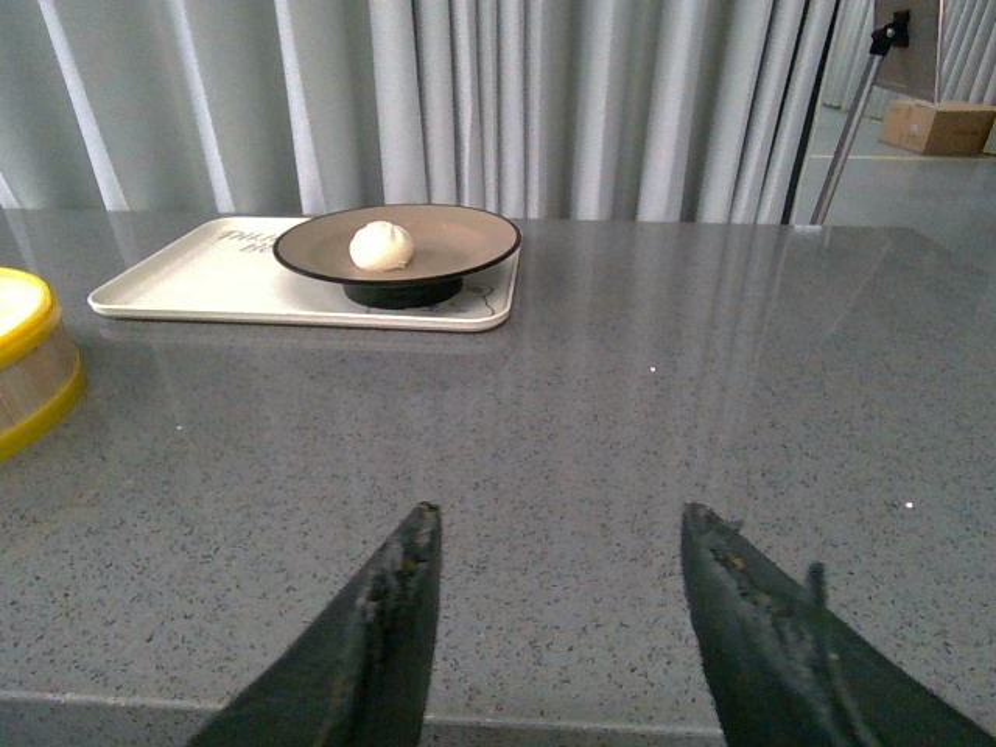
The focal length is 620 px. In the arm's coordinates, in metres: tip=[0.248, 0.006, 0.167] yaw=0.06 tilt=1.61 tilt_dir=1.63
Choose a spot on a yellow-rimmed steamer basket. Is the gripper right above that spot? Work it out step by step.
Yellow-rimmed steamer basket: pixel (42, 380)
Spot straight below the gripper: below the picture
Gap right in the picture ≈ -0.301 m
Gap up in the picture ≈ 0.268 m
Picture right, in the arm's axes = (cos(yaw), sin(yaw)) = (cos(0.06), sin(0.06)) = (0.998, 0.060)
Picture up, in the arm's axes = (-sin(yaw), cos(yaw)) = (-0.060, 0.998)
Move = gap right * picture right + gap up * picture up = -0.301 * (0.998, 0.060) + 0.268 * (-0.060, 0.998) = (-0.316, 0.249) m
Goal = tip + move = (0.248, 0.006) + (-0.316, 0.249) = (-0.068, 0.255) m
Length of the move = sqrt((-0.316)^2 + 0.249^2) = 0.402 m
Lined up (within 0.02 m)? 0.402 >= 0.02, so no
